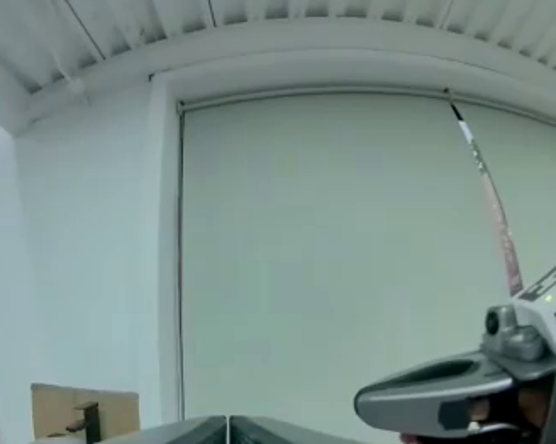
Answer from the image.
Which is further into the scene, the spot at pixel (411, 285) or the spot at pixel (346, 373)?
Answer: spot at pixel (411, 285)
Along the viewing direction, how far away is the spot at pixel (189, 102)? (Unit: m) Just the number.
Answer: 1.573
What's the z-distance of the spot at pixel (33, 192) from the camera? (Unit: m) Just the number.
Answer: 1.153
Camera-to-spot at pixel (351, 246) range? (Unit: m) Just the number.
Answer: 1.198
Let me check the distance from the spot at pixel (199, 412) to the spot at pixel (134, 248). (Unit: m) Just the number.
Answer: 0.783
